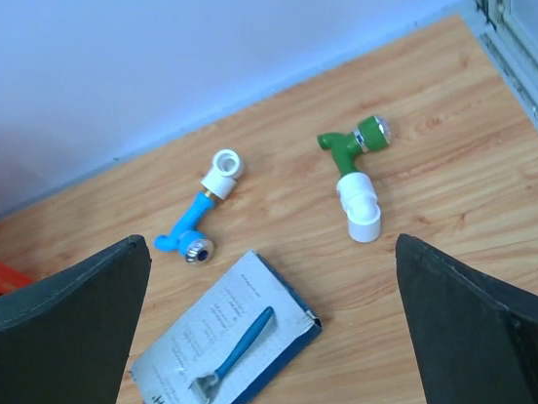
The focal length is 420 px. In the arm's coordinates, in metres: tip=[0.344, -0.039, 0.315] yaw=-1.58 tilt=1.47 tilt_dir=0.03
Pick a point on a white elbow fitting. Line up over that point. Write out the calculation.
White elbow fitting: at (355, 189)
Where the gripper would land: (400, 378)
Error right in the picture ≈ -0.008 m
Error up in the picture ≈ 0.173 m
Picture right, in the arm's axes = (cos(yaw), sin(yaw)) = (cos(-1.58), sin(-1.58)) = (-0.009, -1.000)
Picture up, in the arm's axes = (-sin(yaw), cos(yaw)) = (1.000, -0.009)
Move = error right · picture right + error up · picture up = -0.008 · (-0.009, -1.000) + 0.173 · (1.000, -0.009) = (0.173, 0.006) m
Goal = tip + move = (0.344, -0.039) + (0.173, 0.006) = (0.517, -0.033) m
Length of the move = √(0.173² + 0.006²) = 0.173 m
Lined up to begin with (within 0.02 m)? 0.173 ≥ 0.02, so no
